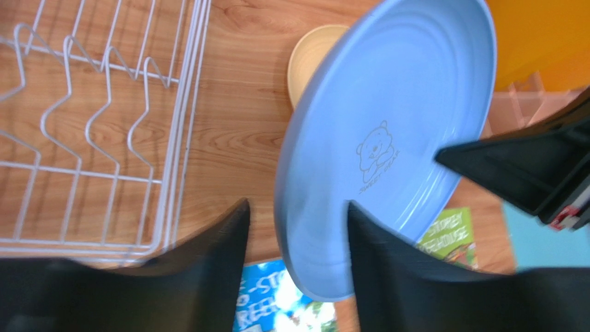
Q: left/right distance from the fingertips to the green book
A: 21.2cm right
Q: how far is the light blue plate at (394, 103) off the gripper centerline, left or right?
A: 5.9cm right
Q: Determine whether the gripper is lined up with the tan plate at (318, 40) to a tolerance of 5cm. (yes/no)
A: No
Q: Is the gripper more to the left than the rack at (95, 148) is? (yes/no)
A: No
